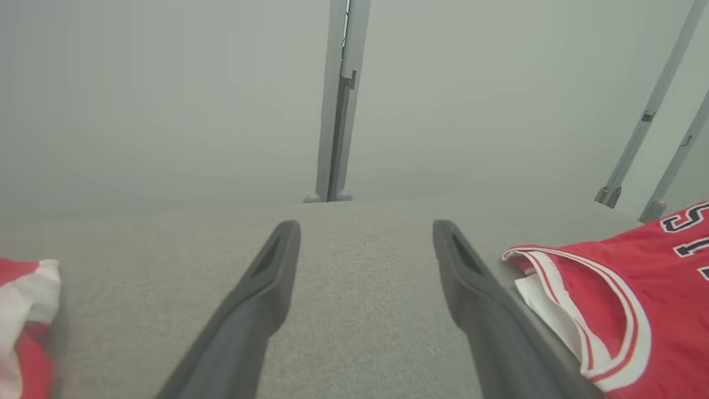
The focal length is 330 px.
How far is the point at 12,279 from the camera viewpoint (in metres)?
0.200

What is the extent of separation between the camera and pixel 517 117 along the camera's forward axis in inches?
32.02

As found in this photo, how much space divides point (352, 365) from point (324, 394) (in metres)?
0.025

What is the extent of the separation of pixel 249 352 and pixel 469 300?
48mm

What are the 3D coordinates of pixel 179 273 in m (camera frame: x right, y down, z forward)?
(-0.140, 0.059, 0.272)

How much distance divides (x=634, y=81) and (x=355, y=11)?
84.2cm

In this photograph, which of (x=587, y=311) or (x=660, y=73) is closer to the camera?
(x=587, y=311)

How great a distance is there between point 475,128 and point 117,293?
75.2 cm

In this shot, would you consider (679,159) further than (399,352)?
Yes

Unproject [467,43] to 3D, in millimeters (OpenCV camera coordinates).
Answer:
(235, -325, 685)

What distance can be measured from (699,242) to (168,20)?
2.291 ft

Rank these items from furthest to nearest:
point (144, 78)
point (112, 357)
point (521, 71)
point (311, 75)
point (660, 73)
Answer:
point (660, 73)
point (521, 71)
point (311, 75)
point (144, 78)
point (112, 357)

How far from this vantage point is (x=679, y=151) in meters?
0.929

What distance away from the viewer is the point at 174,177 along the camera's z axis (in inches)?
23.90

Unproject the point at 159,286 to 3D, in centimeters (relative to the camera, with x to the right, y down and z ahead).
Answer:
(-14.8, 6.6, 25.6)

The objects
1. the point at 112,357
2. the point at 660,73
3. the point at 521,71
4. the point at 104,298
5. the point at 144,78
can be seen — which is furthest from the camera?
the point at 660,73

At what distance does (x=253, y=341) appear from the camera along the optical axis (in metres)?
0.069

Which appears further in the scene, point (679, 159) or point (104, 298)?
point (679, 159)

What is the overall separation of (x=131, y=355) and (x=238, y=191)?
48.1cm

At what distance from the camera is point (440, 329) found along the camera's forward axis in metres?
0.243

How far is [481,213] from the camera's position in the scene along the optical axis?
1.482 feet

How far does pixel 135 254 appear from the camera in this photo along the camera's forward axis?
0.293 metres

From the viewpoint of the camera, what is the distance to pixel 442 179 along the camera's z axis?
827 mm
